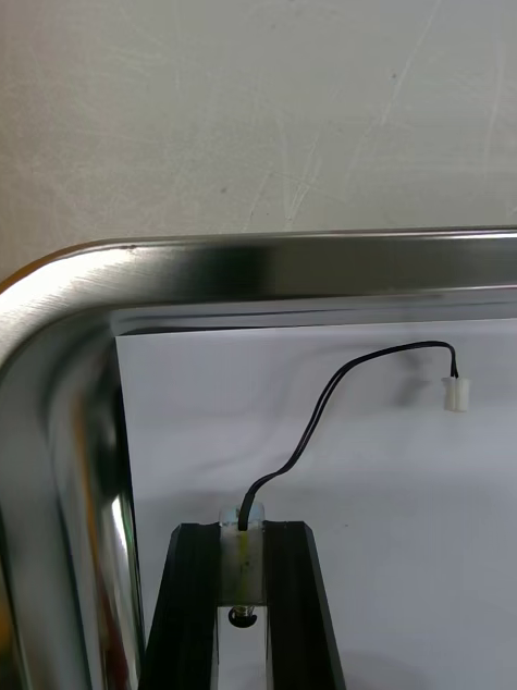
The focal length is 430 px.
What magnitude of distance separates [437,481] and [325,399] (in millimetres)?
42

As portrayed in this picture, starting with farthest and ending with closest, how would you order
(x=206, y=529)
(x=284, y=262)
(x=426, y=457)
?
(x=426, y=457) → (x=206, y=529) → (x=284, y=262)

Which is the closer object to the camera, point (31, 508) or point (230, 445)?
point (31, 508)

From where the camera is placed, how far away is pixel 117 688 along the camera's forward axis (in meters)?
0.12

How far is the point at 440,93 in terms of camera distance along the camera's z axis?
0.10 metres

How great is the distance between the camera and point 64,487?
0.10 meters

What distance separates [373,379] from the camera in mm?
114

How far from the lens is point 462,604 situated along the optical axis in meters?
0.13

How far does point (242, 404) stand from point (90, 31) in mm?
94

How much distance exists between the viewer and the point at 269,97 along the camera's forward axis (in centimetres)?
9.9

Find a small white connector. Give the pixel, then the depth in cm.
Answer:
(458, 393), 11.8 cm

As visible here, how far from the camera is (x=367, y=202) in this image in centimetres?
10.7

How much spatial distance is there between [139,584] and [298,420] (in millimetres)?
65

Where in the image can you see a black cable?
(317, 416)

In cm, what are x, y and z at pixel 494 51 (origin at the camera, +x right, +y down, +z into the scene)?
(5.7, -7.1, 10.2)

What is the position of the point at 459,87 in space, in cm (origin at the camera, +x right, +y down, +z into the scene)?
(4.9, -6.3, 10.3)

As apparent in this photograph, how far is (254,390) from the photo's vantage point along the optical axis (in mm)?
111

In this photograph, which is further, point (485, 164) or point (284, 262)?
point (485, 164)

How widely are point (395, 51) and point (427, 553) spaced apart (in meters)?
0.14
